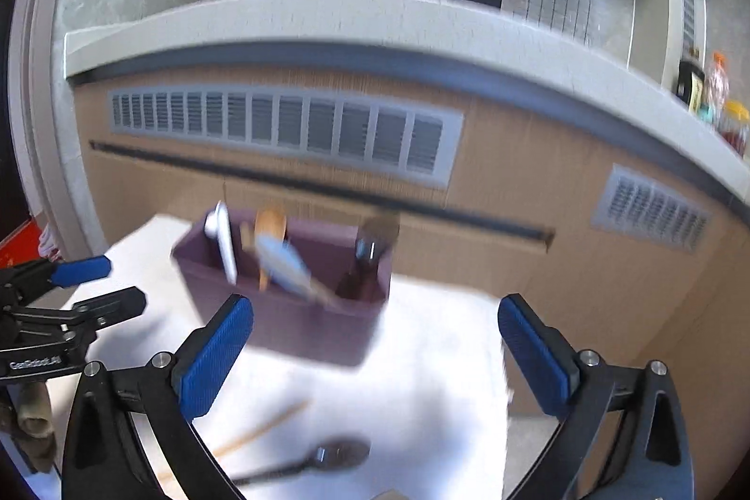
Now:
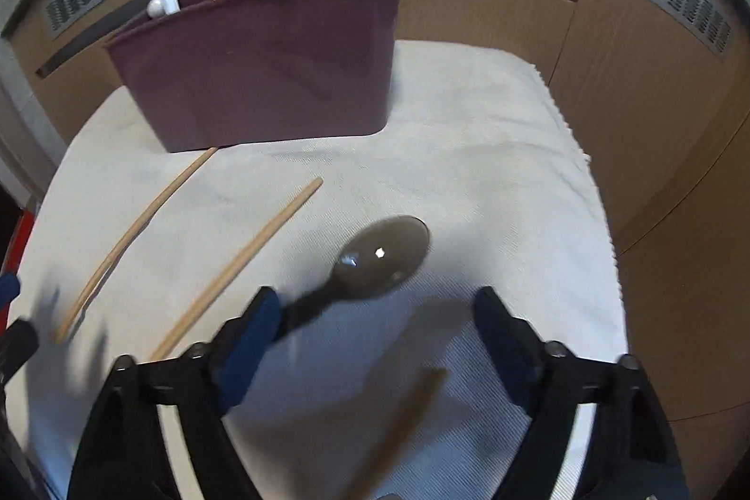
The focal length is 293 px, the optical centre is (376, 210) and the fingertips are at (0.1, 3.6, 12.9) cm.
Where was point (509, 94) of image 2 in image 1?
[461, 347]
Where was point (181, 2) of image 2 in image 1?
[234, 242]
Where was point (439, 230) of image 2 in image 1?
[381, 443]
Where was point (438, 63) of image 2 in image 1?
[416, 311]
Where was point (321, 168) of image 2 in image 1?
[315, 391]
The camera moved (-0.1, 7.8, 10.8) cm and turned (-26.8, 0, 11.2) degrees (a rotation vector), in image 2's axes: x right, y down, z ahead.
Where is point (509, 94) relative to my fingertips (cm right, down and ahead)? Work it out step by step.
Match in image 1: (461, 347)
Lens distortion: too large to triangulate
Depth by eye ≈ 20.4 cm
Right of the camera ≈ 10.7 cm
Down from the camera ≈ -9.3 cm
Offset = (right, down, depth) - fingertips = (10.7, -9.3, 20.4) - (0.1, 3.6, 12.9) = (10.6, -12.9, 7.5) cm
Would closing now pinch that exact spot? no
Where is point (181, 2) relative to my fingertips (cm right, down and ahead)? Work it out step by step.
Match in image 1: (234, 242)
Lens distortion: too large to triangulate
Depth by eye ≈ 14.1 cm
Right of the camera ≈ -14.7 cm
Down from the camera ≈ -15.8 cm
Offset = (right, down, depth) - fingertips = (-14.7, -15.8, 14.1) - (0.1, 3.6, 12.9) = (-14.8, -19.4, 1.2) cm
Would closing now pinch that exact spot? no
